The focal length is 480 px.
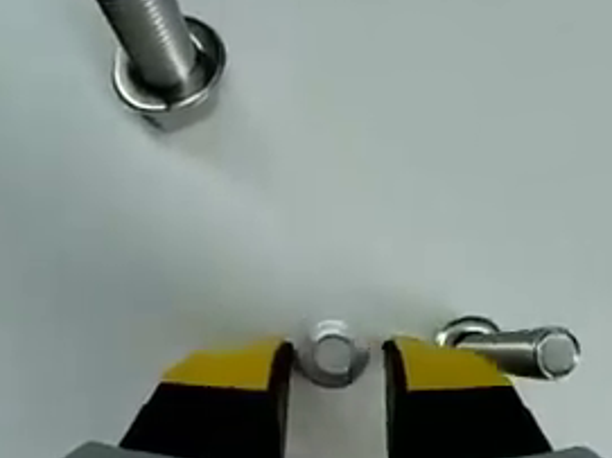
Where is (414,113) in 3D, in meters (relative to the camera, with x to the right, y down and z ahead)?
(0.035, -0.037, 0.148)

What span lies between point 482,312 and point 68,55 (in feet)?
0.556

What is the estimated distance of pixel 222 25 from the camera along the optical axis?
15.8 centimetres

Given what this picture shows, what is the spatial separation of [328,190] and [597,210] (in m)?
0.090

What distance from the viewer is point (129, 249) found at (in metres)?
0.140

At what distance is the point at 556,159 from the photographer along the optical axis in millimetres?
143

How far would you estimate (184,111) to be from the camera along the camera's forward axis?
15.0 cm

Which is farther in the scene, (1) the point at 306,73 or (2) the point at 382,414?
(1) the point at 306,73

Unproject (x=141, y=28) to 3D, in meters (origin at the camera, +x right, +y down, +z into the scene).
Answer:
(-0.042, -0.049, 0.108)

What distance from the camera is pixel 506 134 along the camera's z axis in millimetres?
145

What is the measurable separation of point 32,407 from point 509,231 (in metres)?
0.159

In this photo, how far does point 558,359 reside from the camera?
0.234 ft

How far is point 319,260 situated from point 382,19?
0.089 meters

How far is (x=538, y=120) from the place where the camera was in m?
0.146

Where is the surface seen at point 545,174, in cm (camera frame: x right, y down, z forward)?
(7.8, -1.5, 14.2)

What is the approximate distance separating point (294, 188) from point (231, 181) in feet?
0.064

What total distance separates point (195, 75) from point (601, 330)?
0.491ft

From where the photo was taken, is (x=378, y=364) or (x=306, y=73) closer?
(x=378, y=364)

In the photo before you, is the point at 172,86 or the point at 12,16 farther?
the point at 12,16

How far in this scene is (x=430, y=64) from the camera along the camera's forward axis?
0.152 meters

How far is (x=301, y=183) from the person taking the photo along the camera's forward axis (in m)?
0.143
